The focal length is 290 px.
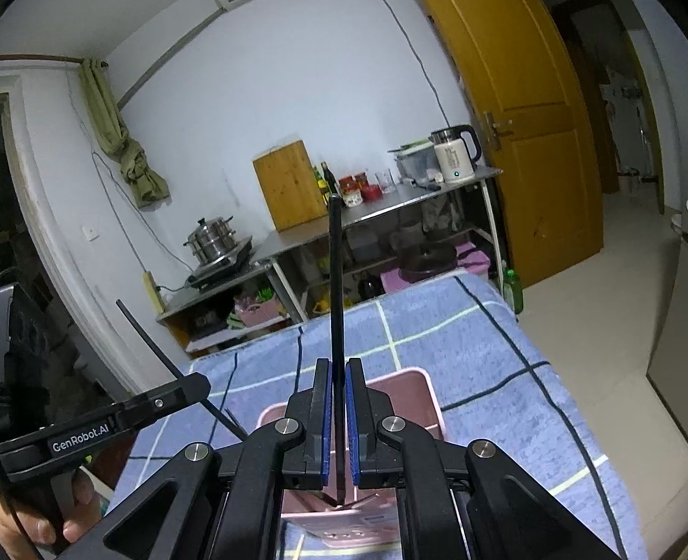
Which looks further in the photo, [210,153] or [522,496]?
[210,153]

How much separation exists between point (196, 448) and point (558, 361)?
1.329 meters

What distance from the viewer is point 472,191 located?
1433 millimetres

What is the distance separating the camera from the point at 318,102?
4.503 ft

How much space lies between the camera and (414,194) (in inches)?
48.52

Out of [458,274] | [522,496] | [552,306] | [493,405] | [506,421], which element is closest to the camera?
[522,496]

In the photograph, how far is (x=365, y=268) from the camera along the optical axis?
1.565m

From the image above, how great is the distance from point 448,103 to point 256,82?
1.082 meters

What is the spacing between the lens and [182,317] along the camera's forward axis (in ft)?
4.735

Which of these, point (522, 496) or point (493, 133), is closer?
point (522, 496)

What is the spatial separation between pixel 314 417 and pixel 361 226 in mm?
1499

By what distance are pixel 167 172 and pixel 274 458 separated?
1901mm

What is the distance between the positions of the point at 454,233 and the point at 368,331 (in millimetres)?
1165

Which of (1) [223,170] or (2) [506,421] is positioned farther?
(1) [223,170]

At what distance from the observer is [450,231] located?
149.7cm

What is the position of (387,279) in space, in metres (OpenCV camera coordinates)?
(0.224, -0.006, 1.510)

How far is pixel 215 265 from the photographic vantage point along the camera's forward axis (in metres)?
1.295

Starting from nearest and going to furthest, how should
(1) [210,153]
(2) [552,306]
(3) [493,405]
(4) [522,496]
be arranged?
(4) [522,496]
(3) [493,405]
(2) [552,306]
(1) [210,153]

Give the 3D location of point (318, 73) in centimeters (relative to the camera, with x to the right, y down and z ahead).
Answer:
(-12.6, -113.7, 130.1)

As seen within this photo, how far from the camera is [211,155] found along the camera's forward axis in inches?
57.46

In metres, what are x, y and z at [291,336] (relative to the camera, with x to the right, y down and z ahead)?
(-0.107, 0.116, 0.584)

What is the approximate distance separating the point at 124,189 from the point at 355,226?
1.394 meters

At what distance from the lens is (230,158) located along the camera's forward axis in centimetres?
147.8
